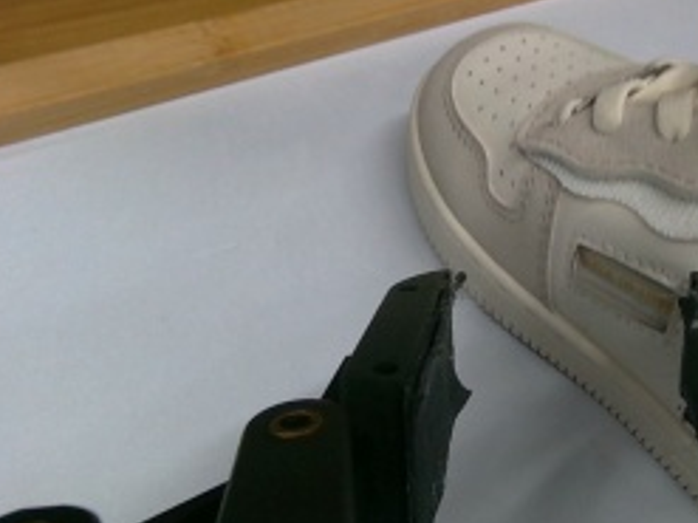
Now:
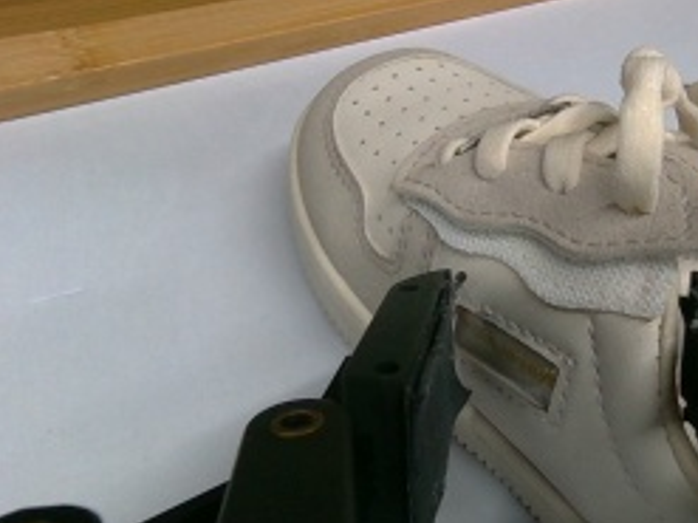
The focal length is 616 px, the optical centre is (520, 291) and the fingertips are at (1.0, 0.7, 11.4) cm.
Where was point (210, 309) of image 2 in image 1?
[344, 261]
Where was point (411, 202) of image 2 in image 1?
[533, 156]
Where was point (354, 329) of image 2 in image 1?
[475, 274]
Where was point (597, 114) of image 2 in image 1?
out of view
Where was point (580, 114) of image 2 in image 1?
[683, 74]
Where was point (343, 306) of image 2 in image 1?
[466, 256]
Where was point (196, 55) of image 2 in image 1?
[316, 38]
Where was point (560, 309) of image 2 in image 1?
[677, 241]
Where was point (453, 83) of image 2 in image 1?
[556, 53]
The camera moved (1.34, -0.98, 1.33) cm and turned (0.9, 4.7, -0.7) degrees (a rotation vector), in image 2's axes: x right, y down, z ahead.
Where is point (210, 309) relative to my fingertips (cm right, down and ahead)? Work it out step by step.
Match in image 1: (344, 261)
Lens distortion: small
Corrected for the turn = (344, 261) rotated by (-0.9, -4.7, 0.7) degrees = (288, 267)
Disparity in x = 288 - 210 = 78 px
Pixels from centre = 288 - 520 = -232 px
Depth = (focal length * move right - pixels from centre * move ahead) / disparity = (616 * 1.34 - (-232) * 1.33) / 78 = (825.44 - (-308.56)) / 78 = 1134 / 78 = 14.5 cm
Right of the camera = (x - centre x) * depth / focal length = (210 - 520) * 14.5 / 616 = -7.3 cm
Down from the camera = (y - centre y) * depth / focal length = (309 - 291) * 14.5 / 616 = 0.4 cm
Offset = (right, down, depth) - fingertips = (-7.3, 0.4, 14.5) - (1.0, 0.7, 11.4) = (-8.3, -0.3, 3.1) cm
Is that point where the fingertips would close? no
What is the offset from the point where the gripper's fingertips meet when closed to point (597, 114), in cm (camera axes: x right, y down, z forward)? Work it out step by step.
Match in image 1: out of view, so can't triangulate
Depth ~ 11.8 cm
Right of the camera = (x - centre x) * depth / focal length = (597 - 520) * 11.8 / 616 = 1.5 cm
Down from the camera = (y - centre y) * depth / focal length = (114 - 291) * 11.8 / 616 = -3.4 cm
Offset = (right, down, depth) - fingertips = (1.5, -3.4, 11.8) - (1.0, 0.7, 11.4) = (0.5, -4.1, 0.4) cm
Is that point where the fingertips would close? no
